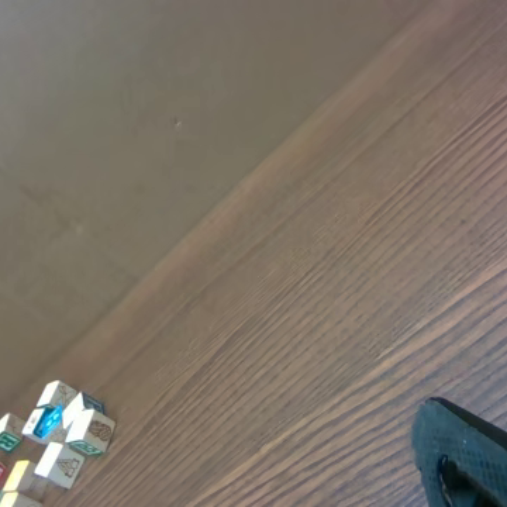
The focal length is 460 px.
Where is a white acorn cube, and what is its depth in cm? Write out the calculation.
Position in the image: (61, 462)
Endpoints: (42, 455), (77, 474)
Span in the image = sqrt((77 - 42)^2 + (474 - 455)^2) = 40 px
Real span ≈ 3.8 cm
Distance = focal length * real span / span in the image = 460 * 3.8 / 40 = 43.7 cm
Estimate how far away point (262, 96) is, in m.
0.560
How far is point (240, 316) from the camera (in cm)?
40.9
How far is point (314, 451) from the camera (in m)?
0.264
